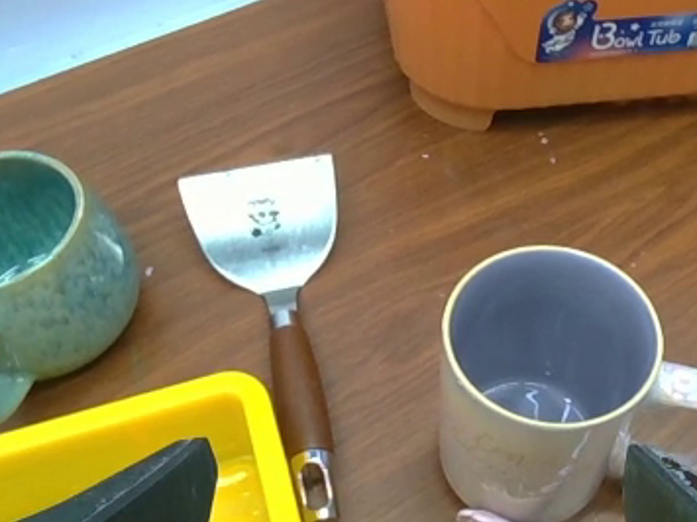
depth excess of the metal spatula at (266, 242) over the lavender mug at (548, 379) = 8.7 centimeters
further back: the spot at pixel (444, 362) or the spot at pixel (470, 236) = the spot at pixel (470, 236)
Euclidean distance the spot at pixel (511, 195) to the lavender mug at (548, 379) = 15.3 centimeters
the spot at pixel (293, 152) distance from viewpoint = 53.0 centimeters
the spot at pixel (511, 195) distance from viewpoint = 49.1 centimeters
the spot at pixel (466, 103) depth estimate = 50.7 centimeters
